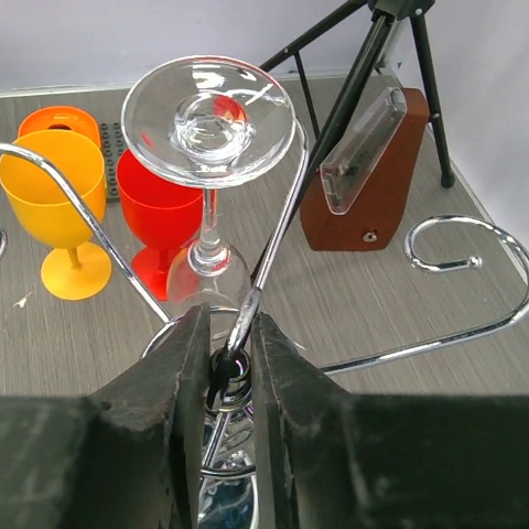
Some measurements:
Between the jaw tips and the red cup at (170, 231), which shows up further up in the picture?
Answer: In the picture, the red cup at (170, 231) appears further up.
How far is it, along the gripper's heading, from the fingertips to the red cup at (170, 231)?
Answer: 20.5 centimetres ahead.
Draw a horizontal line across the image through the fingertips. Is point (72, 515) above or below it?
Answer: In the image, point (72, 515) is below the fingertips.
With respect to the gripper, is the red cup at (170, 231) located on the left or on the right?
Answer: Confirmed: left.
